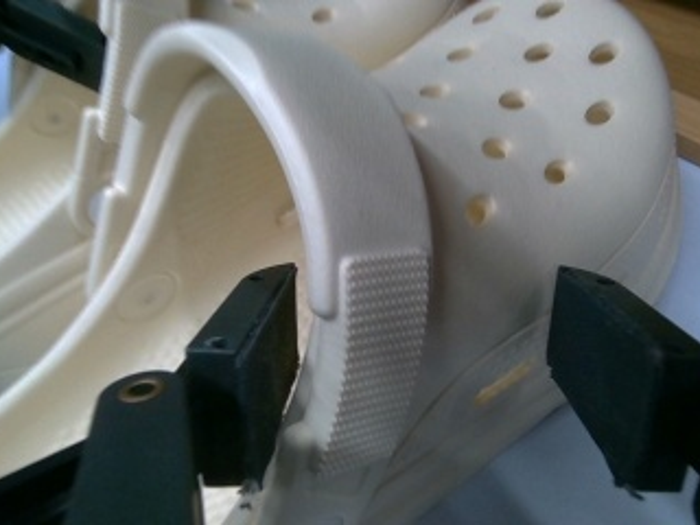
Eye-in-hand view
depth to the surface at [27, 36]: 16cm
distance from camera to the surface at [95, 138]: 14cm
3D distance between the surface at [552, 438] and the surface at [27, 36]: 21cm
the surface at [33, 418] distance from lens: 13cm
